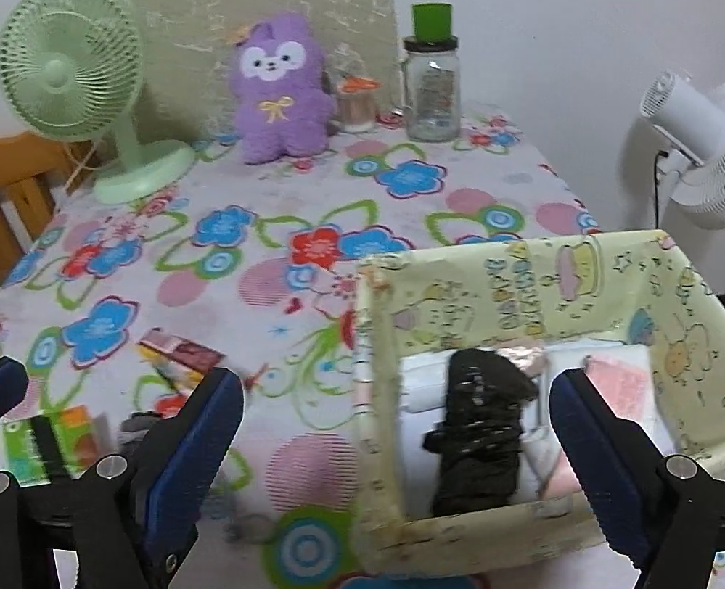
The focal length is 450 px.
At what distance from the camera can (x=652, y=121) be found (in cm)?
56.3

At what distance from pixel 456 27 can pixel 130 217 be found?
0.549 meters

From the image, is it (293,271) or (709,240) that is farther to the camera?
(709,240)

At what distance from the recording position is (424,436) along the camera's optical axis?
0.829ft

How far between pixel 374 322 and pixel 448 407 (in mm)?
63

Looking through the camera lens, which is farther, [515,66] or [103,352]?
[515,66]

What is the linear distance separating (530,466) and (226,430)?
0.190 m

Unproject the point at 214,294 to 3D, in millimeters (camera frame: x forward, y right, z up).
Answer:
(387, -133, -2)

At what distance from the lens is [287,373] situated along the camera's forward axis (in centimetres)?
31.5

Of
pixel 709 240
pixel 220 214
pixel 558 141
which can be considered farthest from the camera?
pixel 709 240

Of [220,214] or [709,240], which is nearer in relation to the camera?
[220,214]

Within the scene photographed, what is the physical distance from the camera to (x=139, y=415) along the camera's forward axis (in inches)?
10.18

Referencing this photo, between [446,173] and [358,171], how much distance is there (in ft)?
0.353

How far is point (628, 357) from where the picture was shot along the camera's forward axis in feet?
0.756

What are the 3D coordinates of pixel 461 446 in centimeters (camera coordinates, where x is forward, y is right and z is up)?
(22.0, 5.0, -8.0)

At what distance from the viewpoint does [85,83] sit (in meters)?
0.405

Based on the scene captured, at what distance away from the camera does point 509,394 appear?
229 millimetres

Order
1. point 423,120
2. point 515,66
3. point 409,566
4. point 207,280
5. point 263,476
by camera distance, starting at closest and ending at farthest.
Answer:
point 409,566, point 263,476, point 207,280, point 423,120, point 515,66

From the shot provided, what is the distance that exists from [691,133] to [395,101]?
0.489m

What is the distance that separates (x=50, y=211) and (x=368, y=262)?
31.52 inches

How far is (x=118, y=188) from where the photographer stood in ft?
1.814

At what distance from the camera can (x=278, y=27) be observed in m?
0.551

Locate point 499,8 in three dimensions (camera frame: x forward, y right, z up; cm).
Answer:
(56.5, 20.7, 44.0)
